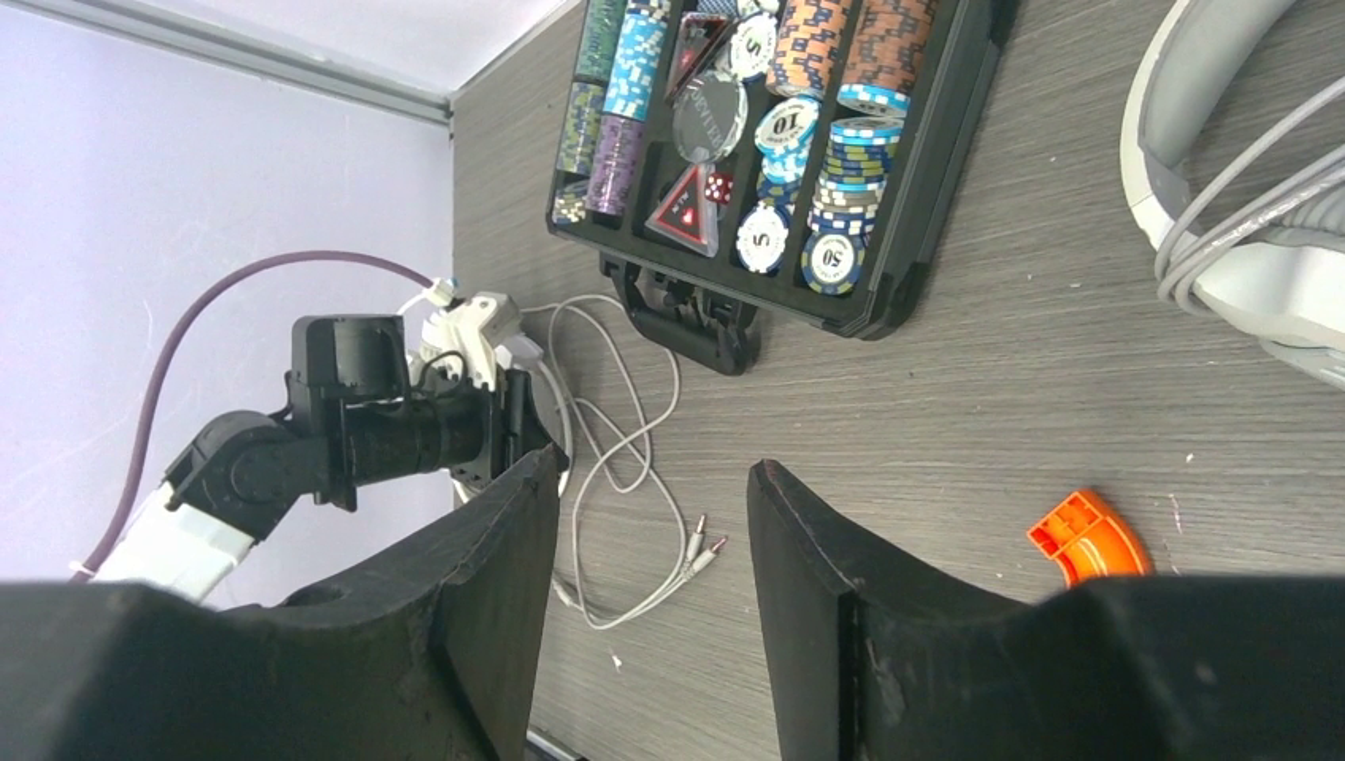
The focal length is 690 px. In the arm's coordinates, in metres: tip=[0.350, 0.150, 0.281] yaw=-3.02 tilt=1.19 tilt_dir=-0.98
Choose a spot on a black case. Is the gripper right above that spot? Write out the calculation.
Black case: at (866, 313)
Spot straight below the gripper: (1077, 463)
Offset right in the image ≈ -0.078 m
Offset up in the image ≈ 0.079 m
Image right, in the arm's axes = (cos(yaw), sin(yaw)) = (cos(-3.02), sin(-3.02)) = (-0.993, -0.121)
Image up, in the arm's axes = (-sin(yaw), cos(yaw)) = (0.121, -0.993)
Move = offset right × image right + offset up × image up = -0.078 × (-0.993, -0.121) + 0.079 × (0.121, -0.993) = (0.087, -0.069) m
Goal = tip + move = (0.350, 0.150) + (0.087, -0.069) = (0.437, 0.081) m
Length of the move = √(0.087² + (-0.069)²) = 0.111 m
Lined up (within 0.02 m)? 0.111 ≥ 0.02, so no
